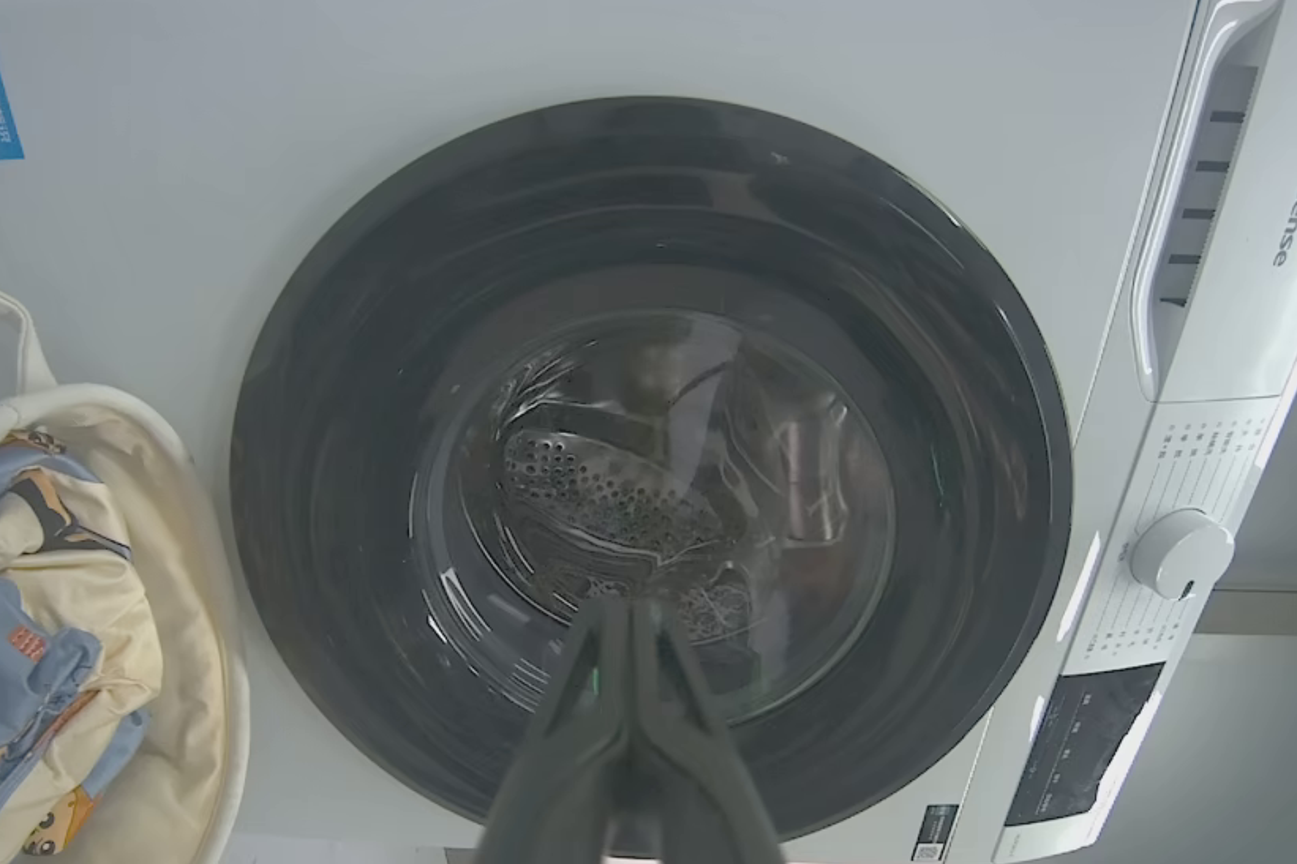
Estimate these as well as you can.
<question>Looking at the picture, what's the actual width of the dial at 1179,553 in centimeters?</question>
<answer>5.9 cm</answer>
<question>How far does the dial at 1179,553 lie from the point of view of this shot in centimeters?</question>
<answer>48.6 cm</answer>
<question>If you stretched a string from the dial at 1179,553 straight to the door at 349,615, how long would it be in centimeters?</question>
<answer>52.6 cm</answer>
